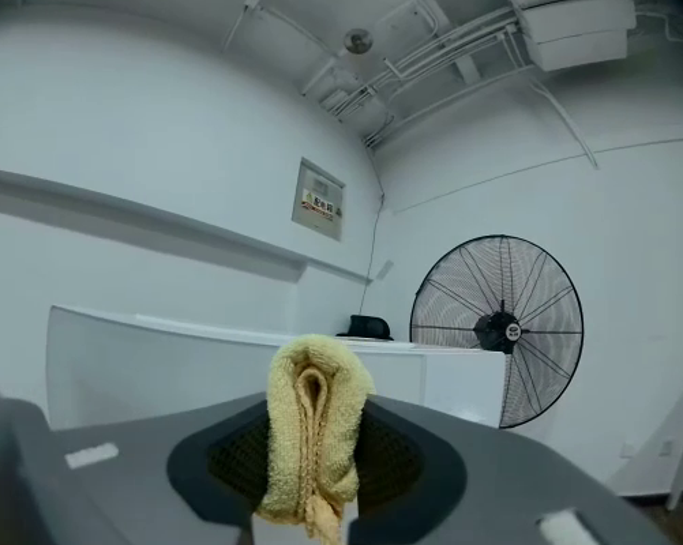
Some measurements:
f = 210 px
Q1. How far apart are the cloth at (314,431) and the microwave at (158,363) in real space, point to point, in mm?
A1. Roughly 121mm.

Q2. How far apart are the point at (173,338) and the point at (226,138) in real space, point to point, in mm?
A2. Roughly 1349mm.

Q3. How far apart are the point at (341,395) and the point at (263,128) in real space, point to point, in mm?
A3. Roughly 1613mm.

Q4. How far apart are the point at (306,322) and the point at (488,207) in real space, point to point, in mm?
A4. Roughly 1489mm.

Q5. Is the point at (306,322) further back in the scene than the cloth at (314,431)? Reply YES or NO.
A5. YES

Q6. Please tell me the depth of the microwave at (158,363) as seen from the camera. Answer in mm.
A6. Somewhere near 103mm.

